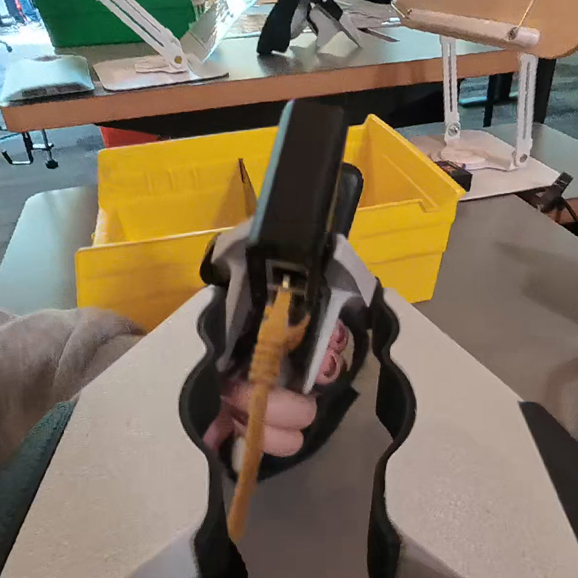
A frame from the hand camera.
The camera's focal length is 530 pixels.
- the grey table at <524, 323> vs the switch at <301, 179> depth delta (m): 0.267
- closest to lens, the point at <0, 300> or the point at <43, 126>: point at <0, 300>
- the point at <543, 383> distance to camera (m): 0.364
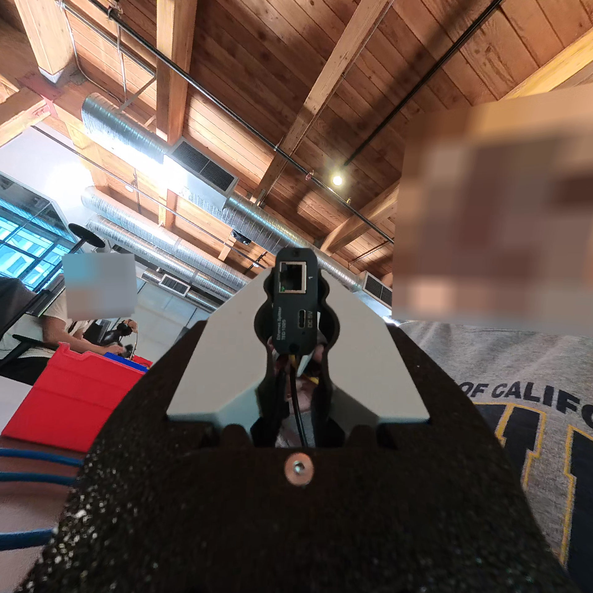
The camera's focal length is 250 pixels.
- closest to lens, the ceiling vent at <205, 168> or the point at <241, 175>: ceiling vent at <205, 168>
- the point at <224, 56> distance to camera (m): 2.335
